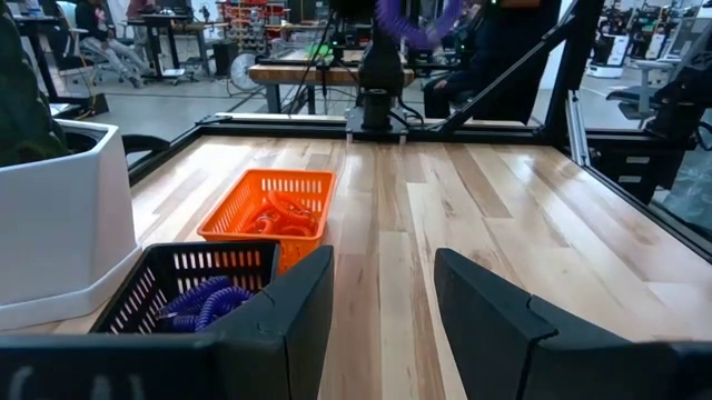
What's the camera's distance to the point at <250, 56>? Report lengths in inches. About 131.9 inches.
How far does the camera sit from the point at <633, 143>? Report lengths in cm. Estimated at 70.4 centimetres.
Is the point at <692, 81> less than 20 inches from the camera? no
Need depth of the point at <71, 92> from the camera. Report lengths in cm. 316.3 centimetres, roughly.
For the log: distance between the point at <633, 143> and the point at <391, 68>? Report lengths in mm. Approximately 503 millimetres.
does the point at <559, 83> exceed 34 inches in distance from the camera no
